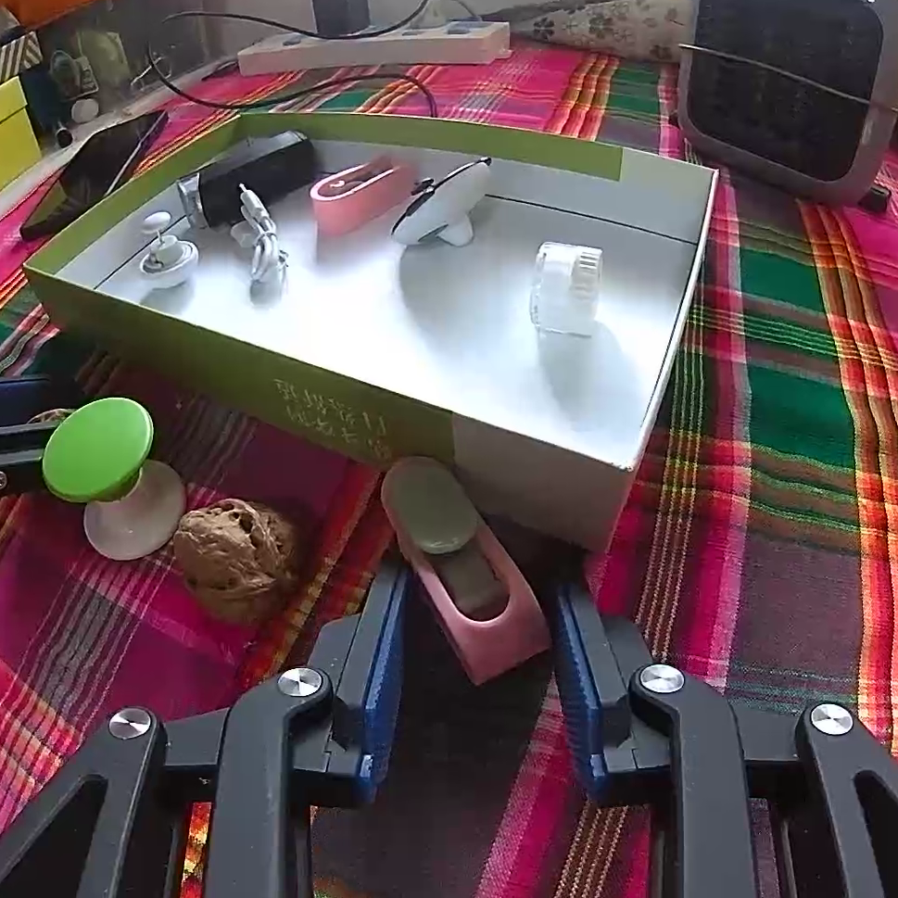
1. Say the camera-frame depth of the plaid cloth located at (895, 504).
5.2 in.
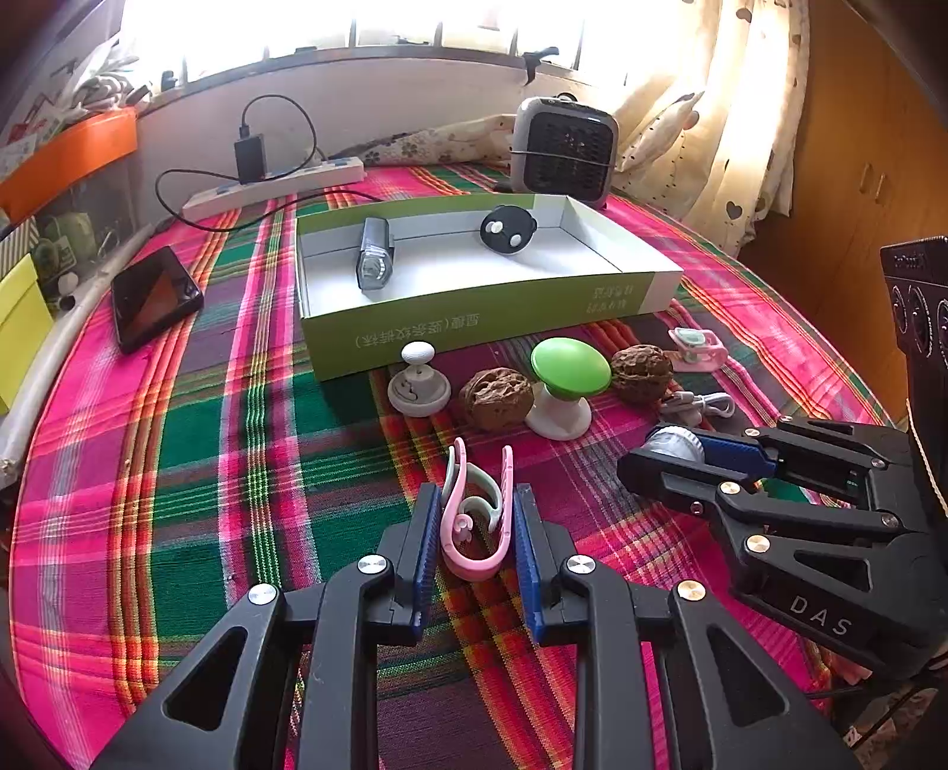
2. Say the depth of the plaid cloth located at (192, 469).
4.8 in.
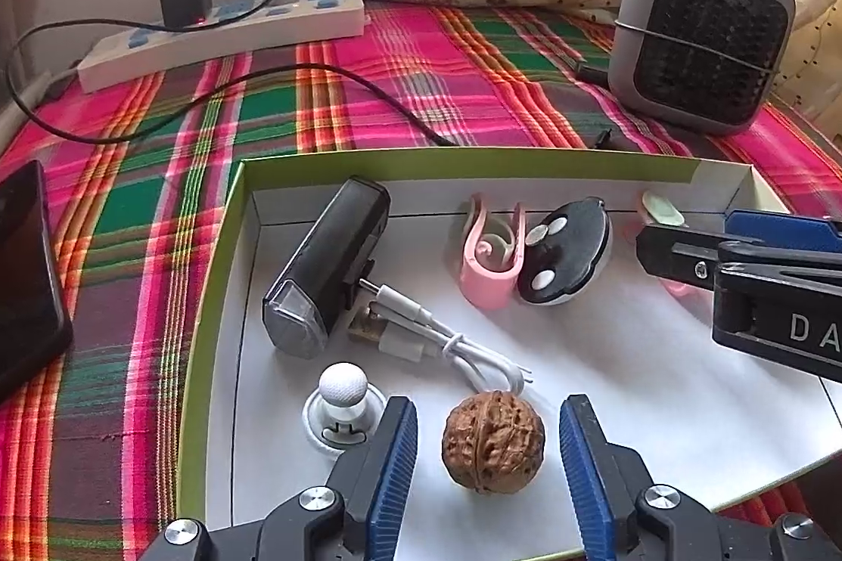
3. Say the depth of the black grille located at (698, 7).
8.9 in.
